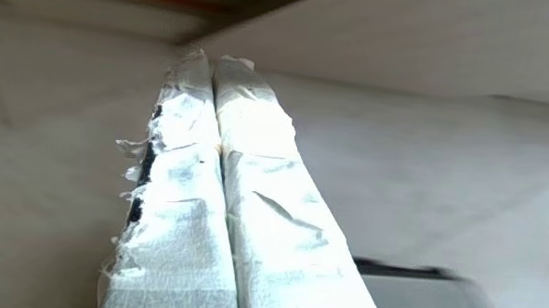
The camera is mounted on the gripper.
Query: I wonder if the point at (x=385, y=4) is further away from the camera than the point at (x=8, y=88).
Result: no
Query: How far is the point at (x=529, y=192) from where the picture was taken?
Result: It's about 100.8 cm away.
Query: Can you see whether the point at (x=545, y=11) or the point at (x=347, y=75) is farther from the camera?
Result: Farther: the point at (x=347, y=75)
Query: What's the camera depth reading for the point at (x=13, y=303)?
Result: About 63.5 cm from the camera.
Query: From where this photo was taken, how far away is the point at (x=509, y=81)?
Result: Depth: 72.3 cm.
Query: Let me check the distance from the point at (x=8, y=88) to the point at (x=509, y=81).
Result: About 55.8 cm.
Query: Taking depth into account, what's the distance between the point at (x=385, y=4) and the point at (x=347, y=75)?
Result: The distance is about 31.3 cm.
